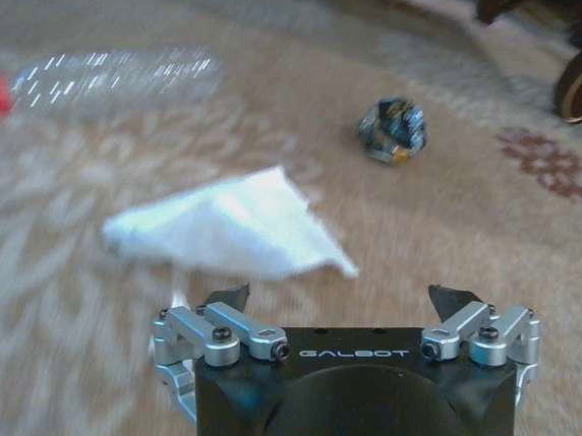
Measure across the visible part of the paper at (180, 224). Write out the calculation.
True span: about 18.8 cm
Edge pixels: (102, 227), (320, 221)
Span in the image = sqrt((320 - 102)^2 + (227 - 221)^2) = 218 px
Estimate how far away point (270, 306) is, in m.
0.310
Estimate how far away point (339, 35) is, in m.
0.843
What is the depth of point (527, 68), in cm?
112.2
